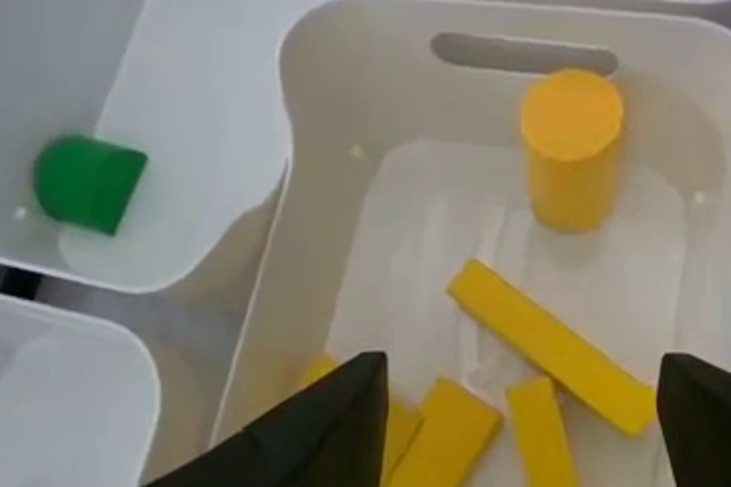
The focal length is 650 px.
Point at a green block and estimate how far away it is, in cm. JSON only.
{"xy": [87, 170], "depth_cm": 26.6}
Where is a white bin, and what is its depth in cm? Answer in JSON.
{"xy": [409, 69], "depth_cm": 21.6}
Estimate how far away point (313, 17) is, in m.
0.190
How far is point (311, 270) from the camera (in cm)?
22.9
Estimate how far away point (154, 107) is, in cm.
29.0
